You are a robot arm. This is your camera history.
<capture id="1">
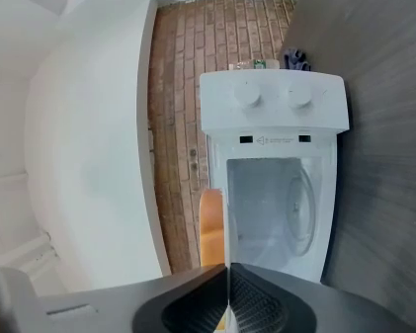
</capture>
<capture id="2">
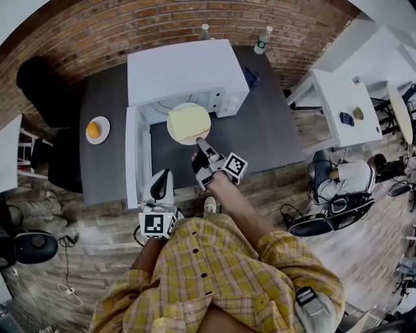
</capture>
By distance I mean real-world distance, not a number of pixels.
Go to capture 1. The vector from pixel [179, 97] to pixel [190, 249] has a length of 86 cm.
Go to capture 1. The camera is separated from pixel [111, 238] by 79 cm.
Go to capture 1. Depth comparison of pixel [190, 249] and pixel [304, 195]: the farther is pixel [190, 249].
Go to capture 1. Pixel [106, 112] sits 74 cm from the camera.
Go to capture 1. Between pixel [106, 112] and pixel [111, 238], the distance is 72 cm.
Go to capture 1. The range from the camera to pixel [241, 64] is 62 cm.
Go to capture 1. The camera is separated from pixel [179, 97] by 78 cm.
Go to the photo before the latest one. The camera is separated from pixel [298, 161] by 35 cm.
